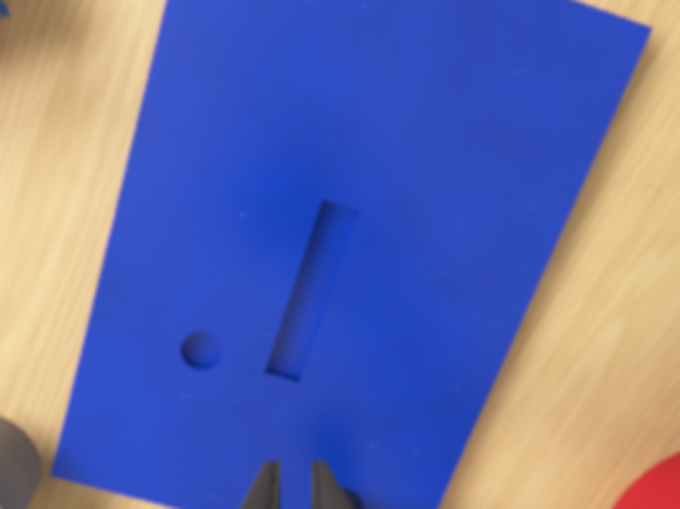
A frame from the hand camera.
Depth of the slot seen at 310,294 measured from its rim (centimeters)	0.5 cm
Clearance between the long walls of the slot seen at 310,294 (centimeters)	1.2 cm
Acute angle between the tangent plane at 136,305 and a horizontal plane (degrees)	0 degrees
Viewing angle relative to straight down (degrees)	15 degrees
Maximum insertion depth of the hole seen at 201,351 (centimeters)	0.6 cm
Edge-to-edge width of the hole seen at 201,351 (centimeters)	1.4 cm
